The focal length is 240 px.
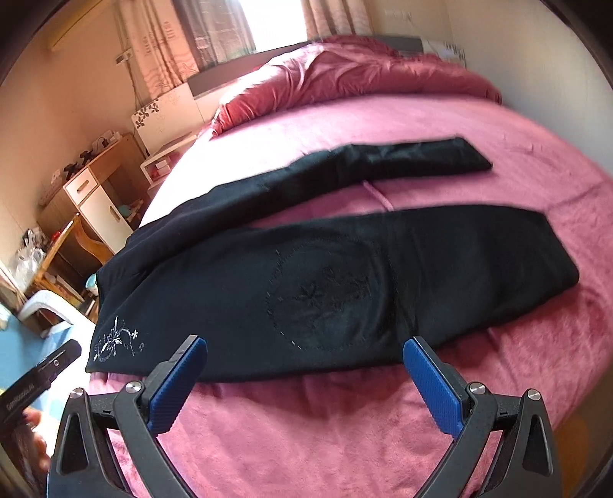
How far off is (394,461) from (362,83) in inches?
49.81

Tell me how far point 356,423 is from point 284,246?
8.96 inches

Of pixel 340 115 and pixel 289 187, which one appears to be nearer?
pixel 289 187

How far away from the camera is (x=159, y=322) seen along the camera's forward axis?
0.953ft

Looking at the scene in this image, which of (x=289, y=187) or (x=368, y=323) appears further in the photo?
(x=289, y=187)

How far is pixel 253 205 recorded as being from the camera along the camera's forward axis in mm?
343

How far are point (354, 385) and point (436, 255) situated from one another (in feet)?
0.552

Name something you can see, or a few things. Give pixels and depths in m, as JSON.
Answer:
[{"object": "faint circular stitched motif", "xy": [329, 295], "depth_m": 0.258}]

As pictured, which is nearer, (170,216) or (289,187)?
(289,187)

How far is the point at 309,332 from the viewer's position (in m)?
0.239

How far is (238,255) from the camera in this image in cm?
32.2

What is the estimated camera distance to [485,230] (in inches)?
9.11

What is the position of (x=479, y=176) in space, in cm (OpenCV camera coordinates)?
(32.5, -17.2, 32.4)

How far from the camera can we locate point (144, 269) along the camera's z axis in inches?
14.11

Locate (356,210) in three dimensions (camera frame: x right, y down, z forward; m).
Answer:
(0.076, -0.083, 0.326)

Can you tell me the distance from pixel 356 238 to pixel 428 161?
0.694 ft

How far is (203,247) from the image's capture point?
34.8 centimetres

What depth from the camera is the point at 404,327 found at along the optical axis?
0.213 meters
